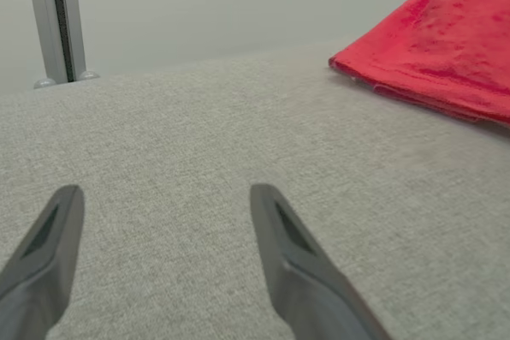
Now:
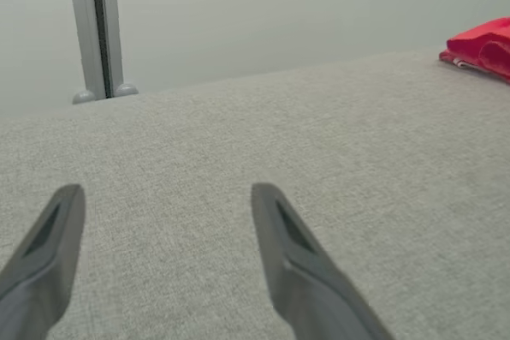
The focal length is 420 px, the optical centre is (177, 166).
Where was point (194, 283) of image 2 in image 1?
[137, 273]
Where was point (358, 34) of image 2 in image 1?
[324, 19]
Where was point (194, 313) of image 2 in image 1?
[135, 304]
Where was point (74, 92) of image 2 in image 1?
[36, 77]
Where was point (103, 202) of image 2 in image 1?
[44, 189]
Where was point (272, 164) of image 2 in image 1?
[227, 145]
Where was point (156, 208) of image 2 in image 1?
[100, 194]
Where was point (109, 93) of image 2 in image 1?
[71, 81]
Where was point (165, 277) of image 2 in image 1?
[105, 267]
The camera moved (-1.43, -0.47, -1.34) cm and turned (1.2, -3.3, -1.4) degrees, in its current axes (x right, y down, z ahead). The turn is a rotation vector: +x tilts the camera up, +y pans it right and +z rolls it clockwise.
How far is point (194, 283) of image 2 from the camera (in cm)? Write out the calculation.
Match in image 1: (137, 273)
Lens distortion: small
Corrected for the turn = (137, 273) rotated by (-1.2, 3.3, 1.4) degrees = (158, 281)
Disparity in x = 158 - 194 = -36 px
Pixels from centre = 158 - 177 = -19 px
Depth = (focal length * move right - pixels from centre * move ahead) / disparity = (420 * (-1.43) - (-19) * (-1.34)) / (-36) = (-600.6 - 25.46) / (-36) = -626.06 / (-36) = 17.4 cm
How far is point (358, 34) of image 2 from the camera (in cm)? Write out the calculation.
Match in image 1: (324, 19)
Lens distortion: small
Corrected for the turn = (324, 19) rotated by (-1.2, 3.3, 1.4) degrees = (354, 30)
Disparity in x = 354 - 358 = -4 px, too small to triangulate
Depth by eye ~ 79.6 cm
